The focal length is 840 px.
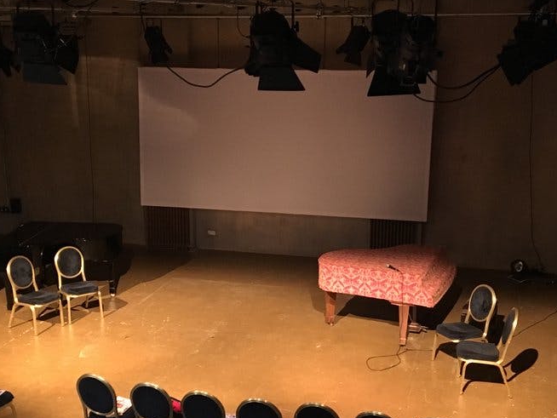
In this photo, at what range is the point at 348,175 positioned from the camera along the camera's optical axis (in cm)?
1270

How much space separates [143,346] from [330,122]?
15.7ft

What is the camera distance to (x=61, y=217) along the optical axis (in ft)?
48.1

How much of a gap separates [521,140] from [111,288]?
625 cm

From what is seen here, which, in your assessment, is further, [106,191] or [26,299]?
[106,191]

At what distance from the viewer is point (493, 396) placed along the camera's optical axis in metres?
8.43

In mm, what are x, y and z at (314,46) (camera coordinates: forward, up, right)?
(12993, 2470, 551)

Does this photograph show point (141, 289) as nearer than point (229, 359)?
No

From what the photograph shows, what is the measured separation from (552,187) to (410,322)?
11.3 ft

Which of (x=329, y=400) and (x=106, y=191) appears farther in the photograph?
(x=106, y=191)

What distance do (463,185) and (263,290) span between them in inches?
136

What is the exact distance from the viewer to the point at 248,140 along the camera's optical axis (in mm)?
13132

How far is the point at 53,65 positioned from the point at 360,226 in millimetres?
6062

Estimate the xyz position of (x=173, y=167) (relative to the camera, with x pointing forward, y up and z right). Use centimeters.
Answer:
(1351, 66, -169)

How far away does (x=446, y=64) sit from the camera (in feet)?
40.7

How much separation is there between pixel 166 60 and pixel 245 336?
4.61 meters

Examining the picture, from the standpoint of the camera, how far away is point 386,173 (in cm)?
1253

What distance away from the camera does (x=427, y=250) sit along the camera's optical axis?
10338 mm

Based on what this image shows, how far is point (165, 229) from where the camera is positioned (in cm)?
1412

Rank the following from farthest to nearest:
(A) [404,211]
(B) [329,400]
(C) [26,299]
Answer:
(A) [404,211] > (C) [26,299] > (B) [329,400]

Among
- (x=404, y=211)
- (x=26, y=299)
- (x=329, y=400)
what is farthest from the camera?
(x=404, y=211)

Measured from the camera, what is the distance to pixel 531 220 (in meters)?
12.4

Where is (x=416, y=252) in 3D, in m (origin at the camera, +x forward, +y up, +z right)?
(10.25, -0.54, 1.69)
